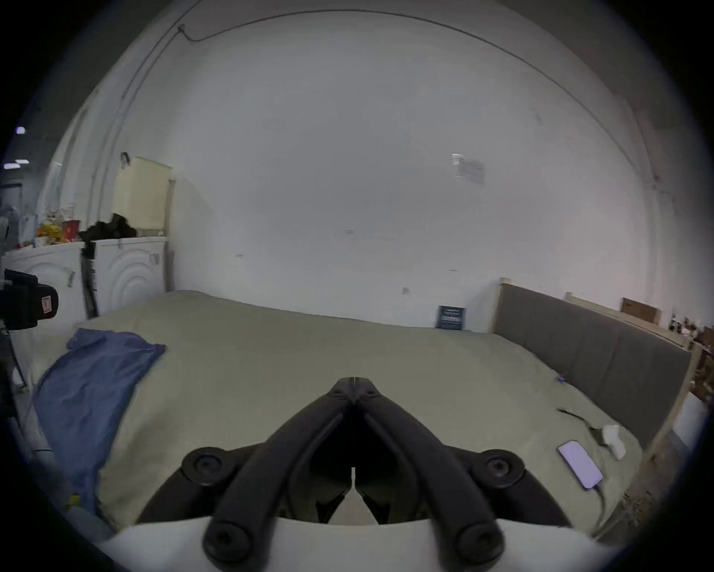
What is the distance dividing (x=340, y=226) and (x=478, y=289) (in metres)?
0.892

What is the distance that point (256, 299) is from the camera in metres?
1.172

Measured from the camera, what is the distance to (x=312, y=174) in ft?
3.478

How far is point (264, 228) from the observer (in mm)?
1108

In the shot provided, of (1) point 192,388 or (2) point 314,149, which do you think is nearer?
(1) point 192,388

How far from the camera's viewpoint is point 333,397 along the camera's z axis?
88 millimetres

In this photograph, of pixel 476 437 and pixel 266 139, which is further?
pixel 266 139

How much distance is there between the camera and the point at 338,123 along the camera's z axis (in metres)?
1.004

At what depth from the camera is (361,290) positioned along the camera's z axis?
3.780 ft

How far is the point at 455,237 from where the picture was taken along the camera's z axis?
3.620 ft

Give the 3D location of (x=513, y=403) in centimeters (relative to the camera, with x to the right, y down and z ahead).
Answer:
(45.1, 33.7, 43.9)

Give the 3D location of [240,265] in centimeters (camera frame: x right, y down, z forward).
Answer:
(-70.0, -12.5, 114.3)

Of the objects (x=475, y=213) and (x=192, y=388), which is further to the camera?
(x=475, y=213)

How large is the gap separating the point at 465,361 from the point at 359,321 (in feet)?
1.832

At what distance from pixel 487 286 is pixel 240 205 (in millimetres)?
1577

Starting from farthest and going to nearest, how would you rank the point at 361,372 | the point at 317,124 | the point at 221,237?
the point at 221,237 > the point at 317,124 > the point at 361,372

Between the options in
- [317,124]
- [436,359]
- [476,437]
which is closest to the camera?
[476,437]

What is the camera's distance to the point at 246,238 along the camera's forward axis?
1.117 m

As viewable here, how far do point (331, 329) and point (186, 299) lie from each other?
0.879 meters

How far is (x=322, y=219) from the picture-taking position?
1.100 m

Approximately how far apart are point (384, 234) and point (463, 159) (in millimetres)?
708

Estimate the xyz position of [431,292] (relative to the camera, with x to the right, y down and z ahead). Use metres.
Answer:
(0.424, 0.036, 1.151)

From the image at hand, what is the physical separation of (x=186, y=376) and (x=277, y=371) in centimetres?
26.2
